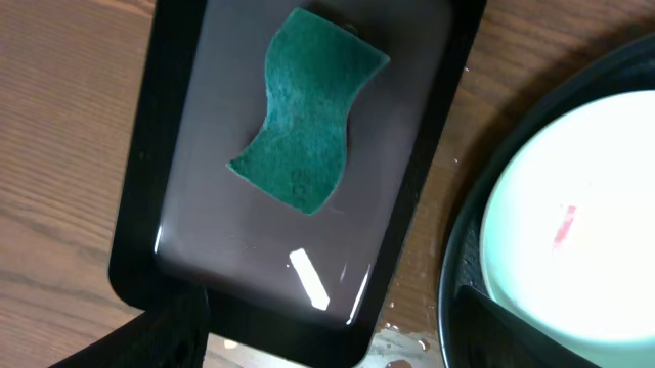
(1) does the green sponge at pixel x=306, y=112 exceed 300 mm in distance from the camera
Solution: Nope.
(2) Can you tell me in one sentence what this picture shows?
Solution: A dark green, curved sponge-like piece lies in a black rectangular tray on a wooden surface, next to a dark round container with a white round object in it.
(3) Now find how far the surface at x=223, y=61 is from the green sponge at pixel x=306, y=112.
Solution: 83 mm.
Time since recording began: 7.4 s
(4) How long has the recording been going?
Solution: The recording has been going for 7.4 seconds.
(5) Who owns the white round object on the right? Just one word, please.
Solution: Unknown
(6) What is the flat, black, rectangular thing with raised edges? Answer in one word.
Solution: Tray
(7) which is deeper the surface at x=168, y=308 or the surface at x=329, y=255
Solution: The surface at x=329, y=255.
